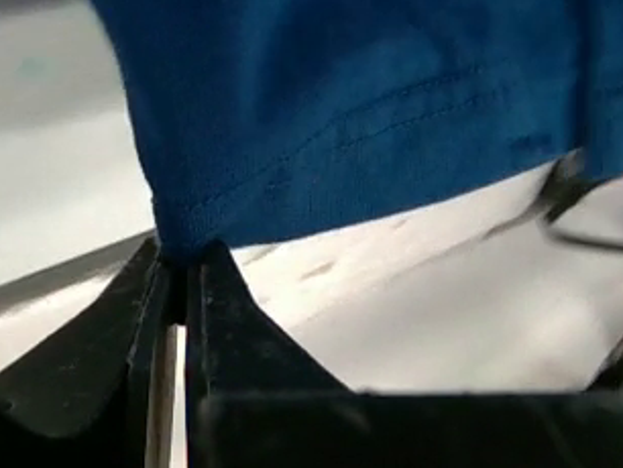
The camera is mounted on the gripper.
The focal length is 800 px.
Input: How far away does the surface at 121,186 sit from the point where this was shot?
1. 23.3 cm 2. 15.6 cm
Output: 1. 23.3 cm
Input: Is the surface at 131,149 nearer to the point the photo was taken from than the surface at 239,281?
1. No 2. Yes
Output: 1. No
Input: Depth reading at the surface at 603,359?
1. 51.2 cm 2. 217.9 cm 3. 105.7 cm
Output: 3. 105.7 cm
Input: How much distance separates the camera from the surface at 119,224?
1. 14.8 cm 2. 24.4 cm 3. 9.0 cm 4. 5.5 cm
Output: 2. 24.4 cm
